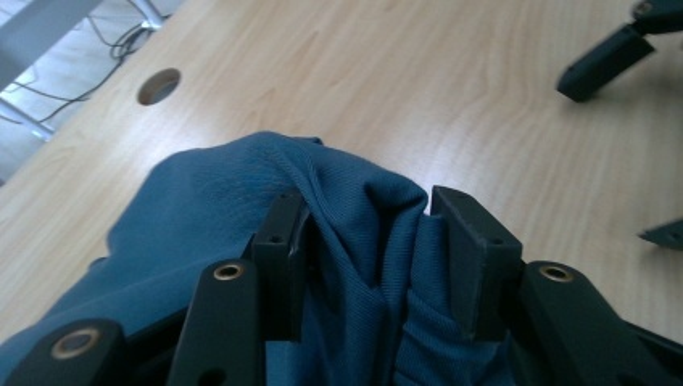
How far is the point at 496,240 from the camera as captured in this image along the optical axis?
0.07 m

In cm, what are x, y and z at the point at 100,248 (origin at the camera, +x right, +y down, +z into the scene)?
(-17.5, 4.1, 25.2)

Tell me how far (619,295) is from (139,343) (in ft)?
0.59

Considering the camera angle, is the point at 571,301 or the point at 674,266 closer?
the point at 571,301

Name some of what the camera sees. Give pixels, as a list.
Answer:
- blue cloth (218, 193)

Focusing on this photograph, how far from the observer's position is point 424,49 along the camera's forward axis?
26.0 centimetres

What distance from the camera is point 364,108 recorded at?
0.25 meters

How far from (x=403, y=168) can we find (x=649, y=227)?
0.398ft

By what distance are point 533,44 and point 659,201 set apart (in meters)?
0.13

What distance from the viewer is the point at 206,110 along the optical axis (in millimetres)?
300

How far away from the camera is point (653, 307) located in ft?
0.47

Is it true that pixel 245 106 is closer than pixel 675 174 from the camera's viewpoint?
No

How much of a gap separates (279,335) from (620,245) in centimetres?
16.5

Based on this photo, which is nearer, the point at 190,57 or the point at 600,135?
the point at 600,135

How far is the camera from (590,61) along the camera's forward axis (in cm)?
18.1

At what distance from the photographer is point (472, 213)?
8.8cm

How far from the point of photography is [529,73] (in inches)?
8.74

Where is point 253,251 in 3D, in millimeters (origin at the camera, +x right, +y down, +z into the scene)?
(-18, 13, 75)
